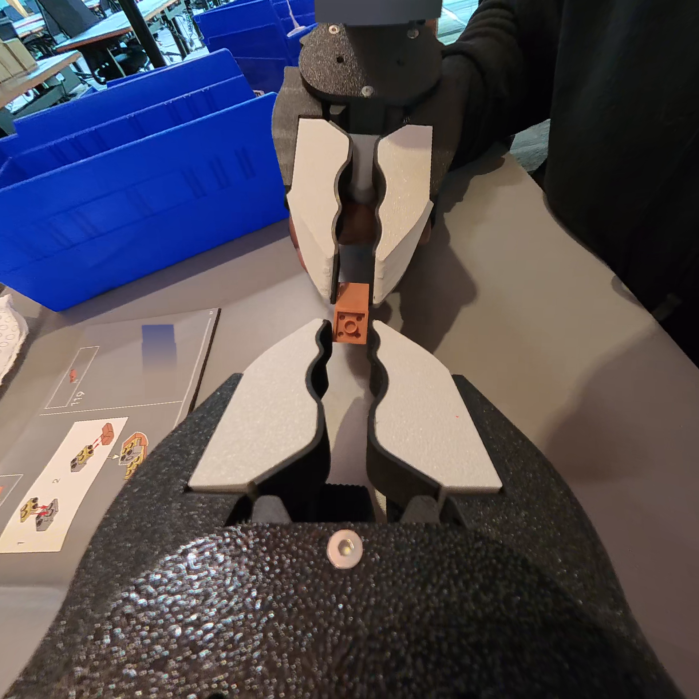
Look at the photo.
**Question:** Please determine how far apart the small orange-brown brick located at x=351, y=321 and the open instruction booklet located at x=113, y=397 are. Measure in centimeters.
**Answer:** 19.6 cm

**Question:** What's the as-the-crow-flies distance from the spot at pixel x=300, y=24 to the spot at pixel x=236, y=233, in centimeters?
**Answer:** 76.0 cm

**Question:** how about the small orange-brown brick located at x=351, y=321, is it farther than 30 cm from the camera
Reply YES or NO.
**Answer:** NO

